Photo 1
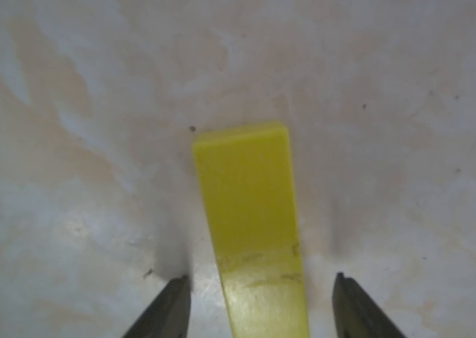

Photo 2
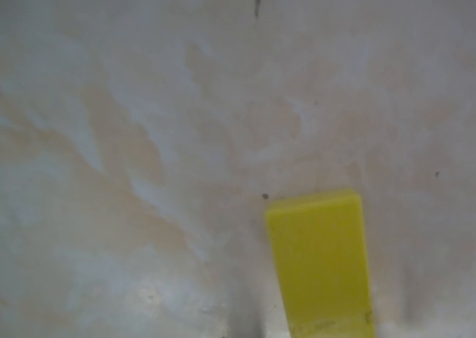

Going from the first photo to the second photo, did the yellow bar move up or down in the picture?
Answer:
down
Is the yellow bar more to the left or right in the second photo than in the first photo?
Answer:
right
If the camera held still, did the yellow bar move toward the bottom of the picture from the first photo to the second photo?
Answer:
yes
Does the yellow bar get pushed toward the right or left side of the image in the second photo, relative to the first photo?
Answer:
right
